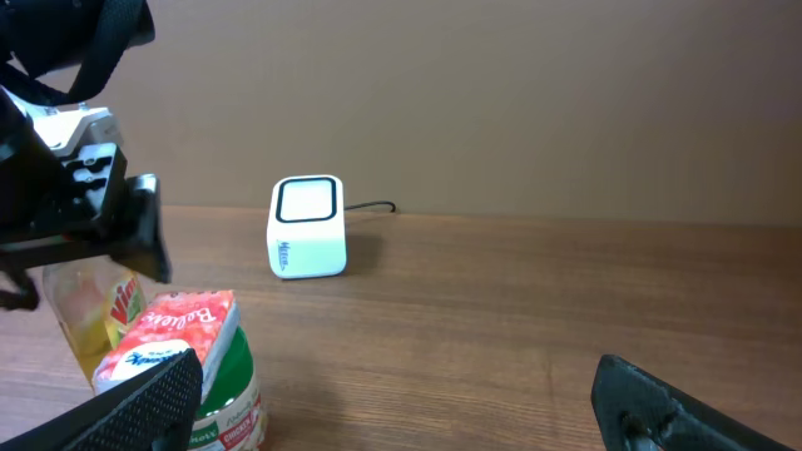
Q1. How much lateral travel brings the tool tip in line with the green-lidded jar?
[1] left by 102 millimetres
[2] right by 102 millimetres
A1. [1] left by 102 millimetres

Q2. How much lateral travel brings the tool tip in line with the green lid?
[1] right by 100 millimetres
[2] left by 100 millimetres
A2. [2] left by 100 millimetres

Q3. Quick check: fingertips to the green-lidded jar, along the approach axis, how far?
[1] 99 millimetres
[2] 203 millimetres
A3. [1] 99 millimetres

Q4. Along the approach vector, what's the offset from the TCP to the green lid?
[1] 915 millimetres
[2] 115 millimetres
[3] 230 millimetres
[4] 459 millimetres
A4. [2] 115 millimetres

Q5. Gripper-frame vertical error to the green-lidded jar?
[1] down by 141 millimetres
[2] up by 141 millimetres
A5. [1] down by 141 millimetres

